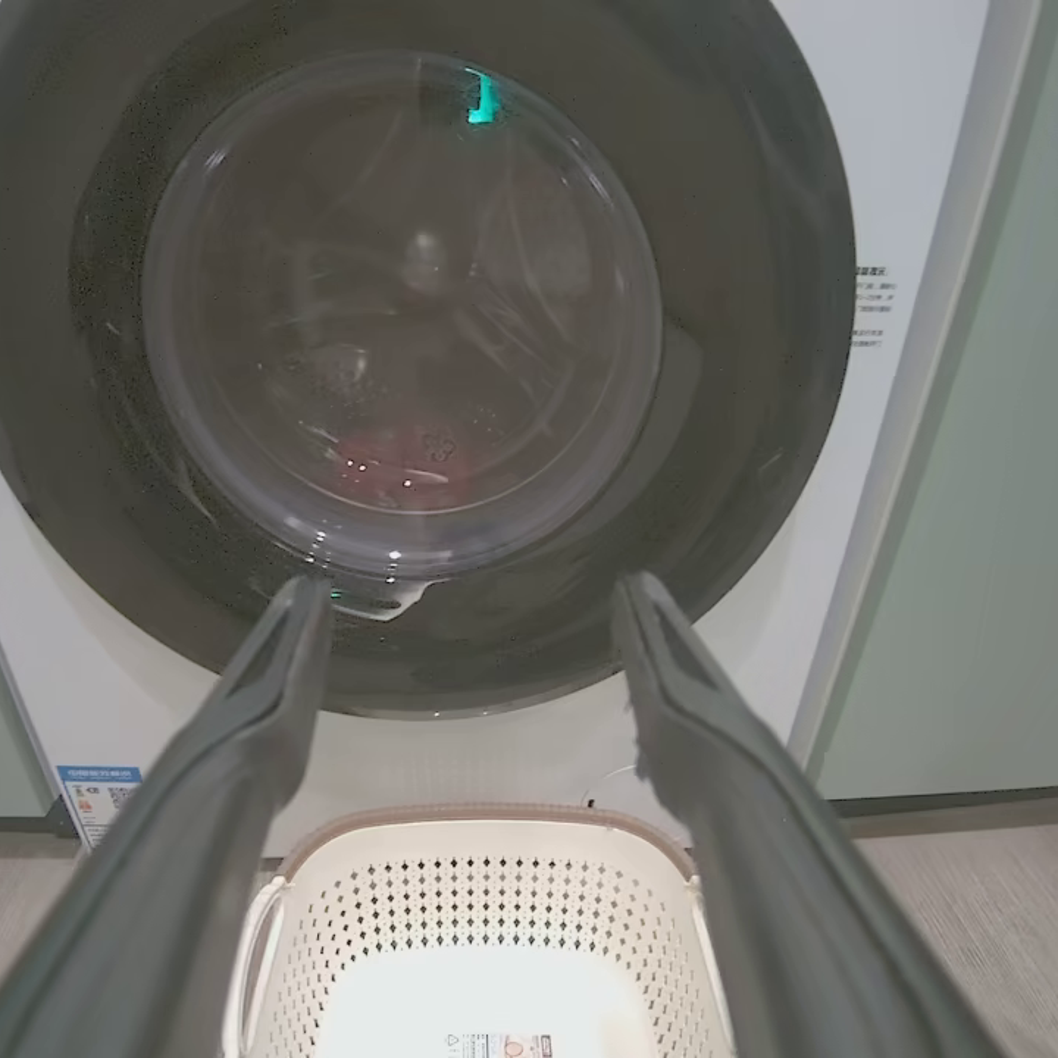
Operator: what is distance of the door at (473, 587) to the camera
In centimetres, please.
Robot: The door at (473, 587) sits about 47.1 cm away.
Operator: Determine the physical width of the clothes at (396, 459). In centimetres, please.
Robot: Somewhere near 5.8 cm.
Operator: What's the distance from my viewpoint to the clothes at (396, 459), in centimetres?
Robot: The clothes at (396, 459) sits about 47.7 cm away.
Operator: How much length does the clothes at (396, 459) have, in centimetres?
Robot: I'd put the clothes at (396, 459) at 9.4 cm.
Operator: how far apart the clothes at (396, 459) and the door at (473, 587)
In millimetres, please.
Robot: Straight line: 98 mm.
